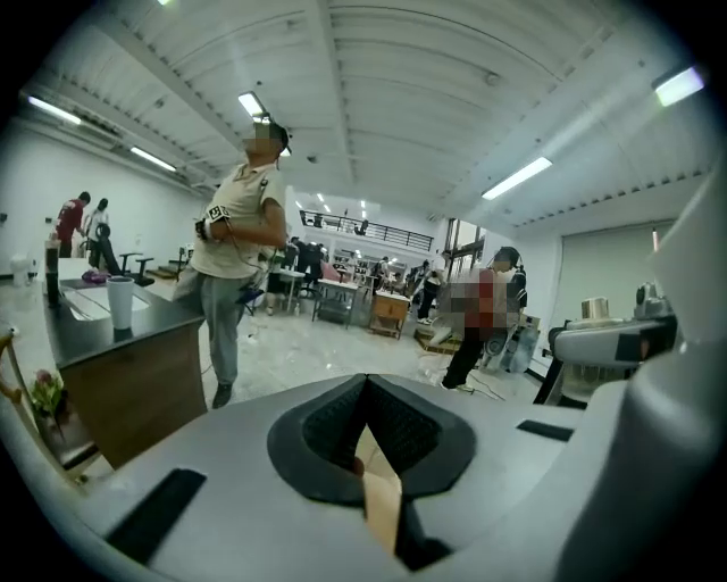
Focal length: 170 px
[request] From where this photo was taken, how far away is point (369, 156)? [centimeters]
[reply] 218.6 centimeters
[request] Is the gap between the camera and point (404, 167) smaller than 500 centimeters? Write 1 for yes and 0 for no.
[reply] 1
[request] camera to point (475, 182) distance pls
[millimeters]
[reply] 2104 millimeters
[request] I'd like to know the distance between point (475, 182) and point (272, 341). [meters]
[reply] 3.591 meters
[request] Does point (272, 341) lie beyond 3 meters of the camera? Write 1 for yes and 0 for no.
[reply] 0
